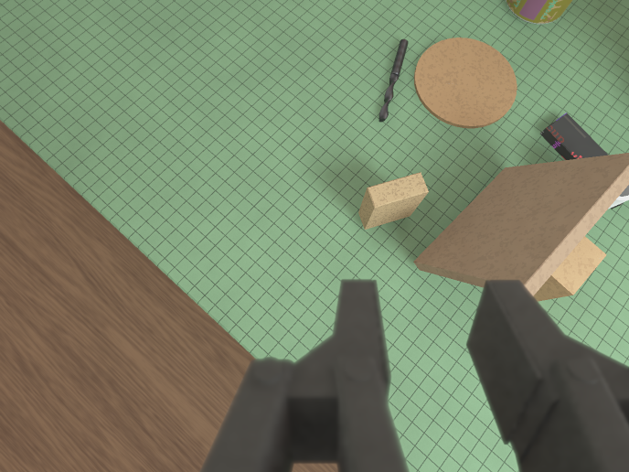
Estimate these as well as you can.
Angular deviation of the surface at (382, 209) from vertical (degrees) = 0°
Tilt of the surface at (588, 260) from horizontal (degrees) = 0°
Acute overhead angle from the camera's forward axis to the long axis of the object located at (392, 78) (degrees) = 16°
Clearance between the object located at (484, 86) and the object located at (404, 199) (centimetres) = 9.3 cm
